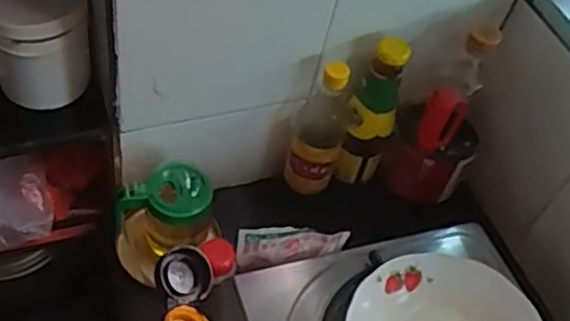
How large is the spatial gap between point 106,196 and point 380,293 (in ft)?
1.430

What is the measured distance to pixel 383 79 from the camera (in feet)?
2.937

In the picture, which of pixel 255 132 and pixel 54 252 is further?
pixel 54 252

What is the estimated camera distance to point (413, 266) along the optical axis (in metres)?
0.831

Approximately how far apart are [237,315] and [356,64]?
348mm

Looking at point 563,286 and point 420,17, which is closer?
point 420,17

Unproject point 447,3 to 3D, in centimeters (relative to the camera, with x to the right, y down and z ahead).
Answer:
(19.4, -19.1, 89.1)

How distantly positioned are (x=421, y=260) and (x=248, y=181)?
0.307 meters

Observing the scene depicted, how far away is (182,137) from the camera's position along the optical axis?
0.927 m

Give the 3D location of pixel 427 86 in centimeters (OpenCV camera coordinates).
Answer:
(18.7, -9.9, 98.2)

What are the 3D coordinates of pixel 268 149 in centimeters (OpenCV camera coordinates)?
(-2.4, -1.6, 100.1)

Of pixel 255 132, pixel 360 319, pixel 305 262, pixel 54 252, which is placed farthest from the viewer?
pixel 54 252

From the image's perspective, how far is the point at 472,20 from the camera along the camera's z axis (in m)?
0.933

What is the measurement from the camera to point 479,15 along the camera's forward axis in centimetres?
93.2

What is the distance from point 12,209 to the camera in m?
0.953

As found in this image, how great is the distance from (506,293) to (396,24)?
34.0 centimetres

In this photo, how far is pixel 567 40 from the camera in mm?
888

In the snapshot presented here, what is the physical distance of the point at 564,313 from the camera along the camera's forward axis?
3.321 ft

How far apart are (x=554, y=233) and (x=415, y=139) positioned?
22.0 centimetres

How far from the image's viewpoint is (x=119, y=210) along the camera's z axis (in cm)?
89.7

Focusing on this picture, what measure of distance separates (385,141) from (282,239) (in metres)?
0.222

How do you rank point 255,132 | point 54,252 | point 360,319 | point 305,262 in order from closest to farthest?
point 360,319 < point 305,262 < point 255,132 < point 54,252
